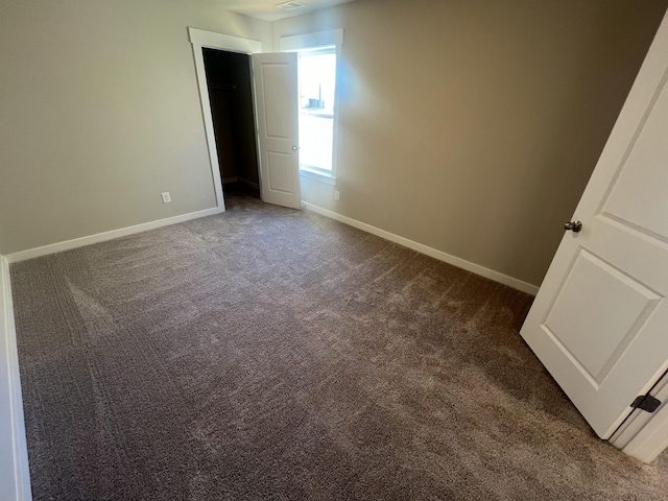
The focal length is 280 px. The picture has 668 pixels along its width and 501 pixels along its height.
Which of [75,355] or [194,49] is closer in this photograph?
[75,355]

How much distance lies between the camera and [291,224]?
3531 mm

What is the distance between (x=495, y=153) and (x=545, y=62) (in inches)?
25.4

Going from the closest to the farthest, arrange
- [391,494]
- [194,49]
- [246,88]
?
[391,494] → [194,49] → [246,88]

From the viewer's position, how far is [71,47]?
2354 mm

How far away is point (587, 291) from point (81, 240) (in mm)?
4167

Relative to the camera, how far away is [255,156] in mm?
4559

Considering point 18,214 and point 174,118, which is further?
point 174,118

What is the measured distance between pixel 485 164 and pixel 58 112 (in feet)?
12.3

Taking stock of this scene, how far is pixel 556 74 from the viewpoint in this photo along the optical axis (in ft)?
6.22

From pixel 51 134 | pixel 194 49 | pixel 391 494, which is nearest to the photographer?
pixel 391 494

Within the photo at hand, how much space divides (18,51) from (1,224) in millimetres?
1420

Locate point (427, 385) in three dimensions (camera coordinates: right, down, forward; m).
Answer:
(0.53, 0.77, 1.57)

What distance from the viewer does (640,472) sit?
122 cm

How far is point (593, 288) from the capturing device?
1.40 m

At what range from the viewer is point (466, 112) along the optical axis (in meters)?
2.34

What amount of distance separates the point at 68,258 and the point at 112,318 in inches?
48.8

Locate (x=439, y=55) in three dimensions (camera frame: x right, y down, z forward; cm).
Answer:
(90, -165, 234)

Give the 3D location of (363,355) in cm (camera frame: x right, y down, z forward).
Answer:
(19, 66, 174)

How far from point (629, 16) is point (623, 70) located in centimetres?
28

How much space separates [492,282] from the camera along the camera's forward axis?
2564mm

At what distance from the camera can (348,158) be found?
3.34m

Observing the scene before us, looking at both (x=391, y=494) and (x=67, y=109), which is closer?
(x=391, y=494)
